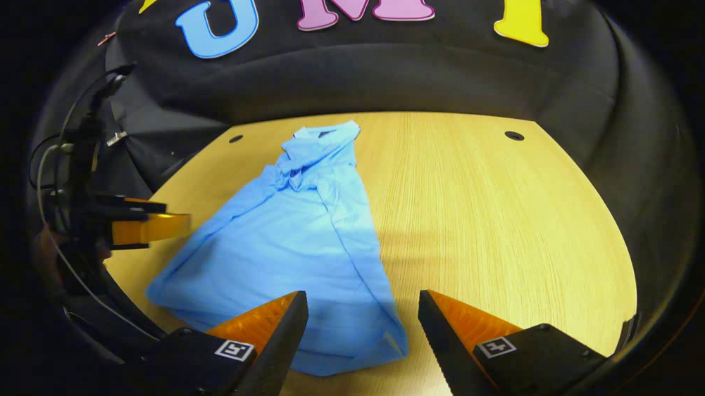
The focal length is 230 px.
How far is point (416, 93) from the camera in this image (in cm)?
56.4

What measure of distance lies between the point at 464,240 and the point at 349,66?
0.554m

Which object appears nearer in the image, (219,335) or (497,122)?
(219,335)

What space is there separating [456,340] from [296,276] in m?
0.206

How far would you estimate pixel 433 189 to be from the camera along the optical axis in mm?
343

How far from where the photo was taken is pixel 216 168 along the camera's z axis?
1.764 ft

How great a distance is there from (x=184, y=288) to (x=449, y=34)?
0.783 meters

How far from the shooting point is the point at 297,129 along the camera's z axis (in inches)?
24.79

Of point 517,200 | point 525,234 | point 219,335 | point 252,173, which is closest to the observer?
point 219,335

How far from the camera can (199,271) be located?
0.851ft

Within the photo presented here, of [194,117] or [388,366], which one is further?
[194,117]

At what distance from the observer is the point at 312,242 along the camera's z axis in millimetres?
285

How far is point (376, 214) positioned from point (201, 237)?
28.7cm

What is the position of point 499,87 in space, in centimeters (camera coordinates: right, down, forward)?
(41.3, -35.5, 46.5)

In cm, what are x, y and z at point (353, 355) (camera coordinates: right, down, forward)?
(-0.1, 16.8, 16.3)

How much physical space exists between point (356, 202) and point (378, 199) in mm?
36

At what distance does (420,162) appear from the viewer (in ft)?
1.341

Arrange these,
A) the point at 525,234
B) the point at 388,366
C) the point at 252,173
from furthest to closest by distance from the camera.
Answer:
1. the point at 252,173
2. the point at 525,234
3. the point at 388,366

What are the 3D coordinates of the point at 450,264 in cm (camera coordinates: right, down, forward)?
(11.2, 8.7, 23.3)

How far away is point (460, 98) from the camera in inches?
21.30

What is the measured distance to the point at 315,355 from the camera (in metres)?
0.166

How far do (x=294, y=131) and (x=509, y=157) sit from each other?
1.871 ft

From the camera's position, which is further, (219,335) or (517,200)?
(517,200)
